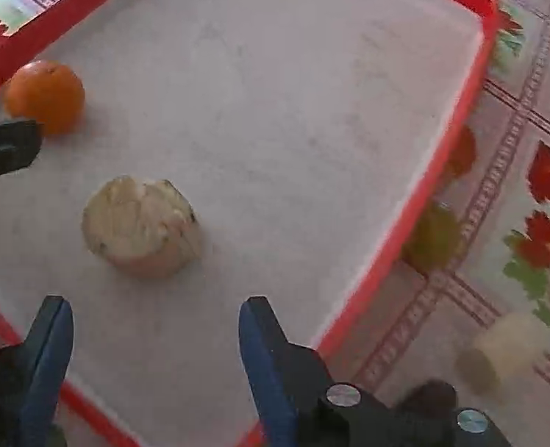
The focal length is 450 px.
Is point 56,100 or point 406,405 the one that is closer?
point 406,405

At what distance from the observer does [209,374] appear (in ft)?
0.498

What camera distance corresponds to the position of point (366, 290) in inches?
5.60

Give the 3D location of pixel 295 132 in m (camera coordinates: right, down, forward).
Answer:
(0.010, -0.040, 0.202)

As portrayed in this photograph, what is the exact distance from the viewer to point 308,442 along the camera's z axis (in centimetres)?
7.5

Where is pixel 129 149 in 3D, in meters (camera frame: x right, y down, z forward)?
(-0.064, -0.033, 0.191)

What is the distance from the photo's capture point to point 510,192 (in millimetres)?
201

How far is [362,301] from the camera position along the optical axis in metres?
0.141

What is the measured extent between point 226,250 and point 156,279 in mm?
29

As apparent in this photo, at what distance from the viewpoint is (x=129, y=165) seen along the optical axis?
187 millimetres

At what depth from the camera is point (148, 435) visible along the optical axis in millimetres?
140

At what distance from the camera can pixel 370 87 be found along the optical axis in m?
0.220

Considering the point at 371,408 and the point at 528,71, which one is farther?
the point at 528,71

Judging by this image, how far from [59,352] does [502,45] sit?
11.59 inches

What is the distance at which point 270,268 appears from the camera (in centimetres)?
17.2

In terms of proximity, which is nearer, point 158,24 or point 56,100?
point 56,100

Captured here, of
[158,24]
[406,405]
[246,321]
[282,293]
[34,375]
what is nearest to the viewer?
[34,375]

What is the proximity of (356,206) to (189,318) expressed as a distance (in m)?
0.081

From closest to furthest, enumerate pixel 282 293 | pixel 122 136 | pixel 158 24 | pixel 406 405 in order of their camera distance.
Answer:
pixel 406 405 → pixel 282 293 → pixel 122 136 → pixel 158 24

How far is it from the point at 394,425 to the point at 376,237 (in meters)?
0.107

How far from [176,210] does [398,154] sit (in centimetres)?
10.9

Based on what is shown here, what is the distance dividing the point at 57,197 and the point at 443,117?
18.8cm

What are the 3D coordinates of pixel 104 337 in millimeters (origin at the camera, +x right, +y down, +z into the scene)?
(-61, 43, 153)
